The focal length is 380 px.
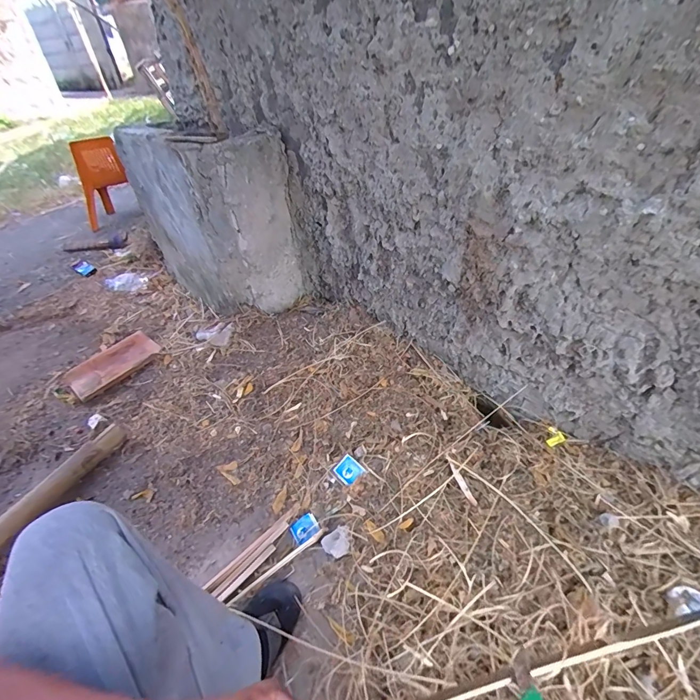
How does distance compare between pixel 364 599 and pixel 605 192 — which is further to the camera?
pixel 364 599

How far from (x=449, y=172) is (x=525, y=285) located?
0.288 m

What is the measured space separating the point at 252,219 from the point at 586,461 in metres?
1.106

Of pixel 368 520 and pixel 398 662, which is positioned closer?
pixel 398 662

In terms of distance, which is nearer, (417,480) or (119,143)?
(417,480)

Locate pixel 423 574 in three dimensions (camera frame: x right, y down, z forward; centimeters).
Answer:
(14.6, 44.4, 75.7)

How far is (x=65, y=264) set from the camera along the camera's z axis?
1886mm

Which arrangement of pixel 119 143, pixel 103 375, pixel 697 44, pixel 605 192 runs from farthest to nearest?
pixel 119 143 > pixel 103 375 > pixel 605 192 > pixel 697 44

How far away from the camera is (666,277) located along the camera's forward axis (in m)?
0.635

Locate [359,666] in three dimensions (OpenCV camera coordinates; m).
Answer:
(0.016, 0.545, 0.657)

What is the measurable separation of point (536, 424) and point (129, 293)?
1665 millimetres

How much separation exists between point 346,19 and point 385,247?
19.48 inches

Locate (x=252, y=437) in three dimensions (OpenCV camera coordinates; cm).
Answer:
(-26.5, 23.9, 104.2)

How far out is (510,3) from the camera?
604mm

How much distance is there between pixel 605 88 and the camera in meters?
0.571

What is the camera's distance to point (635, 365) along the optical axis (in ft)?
2.412

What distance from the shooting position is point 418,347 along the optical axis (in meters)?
1.151

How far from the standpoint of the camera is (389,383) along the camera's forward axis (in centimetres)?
110.4

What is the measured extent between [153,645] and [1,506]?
927mm

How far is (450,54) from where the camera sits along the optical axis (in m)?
0.699

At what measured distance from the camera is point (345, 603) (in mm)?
747

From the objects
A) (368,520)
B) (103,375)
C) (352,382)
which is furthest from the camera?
(103,375)

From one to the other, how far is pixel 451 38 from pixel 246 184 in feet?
2.150
